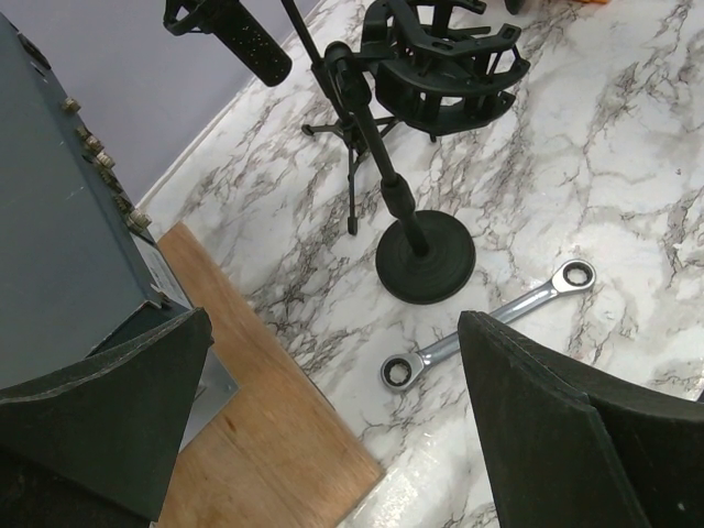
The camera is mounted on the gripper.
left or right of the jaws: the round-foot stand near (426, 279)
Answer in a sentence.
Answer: Aligning the TCP with the round-foot stand near (426, 279) requires a shift to the right.
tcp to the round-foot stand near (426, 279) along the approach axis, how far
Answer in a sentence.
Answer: The approach-axis offset between the TCP and the round-foot stand near (426, 279) is 0.204 m.
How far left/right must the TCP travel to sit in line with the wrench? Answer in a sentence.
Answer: The TCP must translate sideways to align with the wrench, by 0.223 m right.
